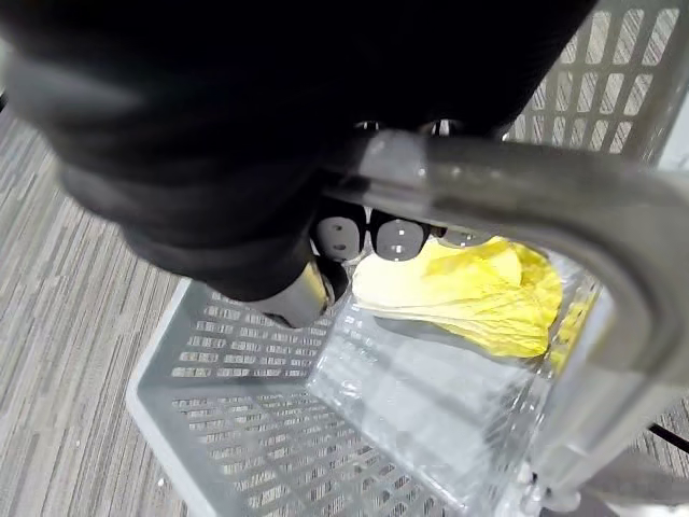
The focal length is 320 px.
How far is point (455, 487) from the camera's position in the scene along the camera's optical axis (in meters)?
0.306

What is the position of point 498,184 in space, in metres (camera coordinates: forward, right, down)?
(0.049, 0.025, -0.013)

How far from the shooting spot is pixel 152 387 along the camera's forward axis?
0.798 feet

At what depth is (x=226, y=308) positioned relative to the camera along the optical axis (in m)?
0.286

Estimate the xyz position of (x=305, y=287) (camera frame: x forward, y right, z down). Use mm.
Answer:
(91, -9, 4)

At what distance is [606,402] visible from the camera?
7.5 centimetres

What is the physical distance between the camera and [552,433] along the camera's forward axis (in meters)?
0.102

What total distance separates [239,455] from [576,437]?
219 mm

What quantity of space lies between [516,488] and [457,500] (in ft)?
0.669

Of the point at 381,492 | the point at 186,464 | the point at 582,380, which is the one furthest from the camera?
the point at 381,492

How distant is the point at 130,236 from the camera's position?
64 mm

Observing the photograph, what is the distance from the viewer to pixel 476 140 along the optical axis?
2.10 inches

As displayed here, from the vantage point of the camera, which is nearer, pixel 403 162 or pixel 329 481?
pixel 403 162

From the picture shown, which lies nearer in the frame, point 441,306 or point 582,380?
point 582,380

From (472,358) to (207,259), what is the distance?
33.2cm

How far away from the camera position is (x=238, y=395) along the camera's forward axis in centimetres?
29.3

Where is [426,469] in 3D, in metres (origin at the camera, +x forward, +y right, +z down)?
(0.320, 0.090, 0.195)

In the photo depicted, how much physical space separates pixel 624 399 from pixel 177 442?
23.4 centimetres

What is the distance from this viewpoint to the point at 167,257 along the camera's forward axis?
0.067 meters

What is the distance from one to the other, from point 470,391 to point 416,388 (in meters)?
0.055

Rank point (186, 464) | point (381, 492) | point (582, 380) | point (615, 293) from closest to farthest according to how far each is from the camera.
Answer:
1. point (615, 293)
2. point (582, 380)
3. point (186, 464)
4. point (381, 492)

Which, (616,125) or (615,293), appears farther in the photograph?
(616,125)

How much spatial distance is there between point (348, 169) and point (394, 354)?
33.3 cm
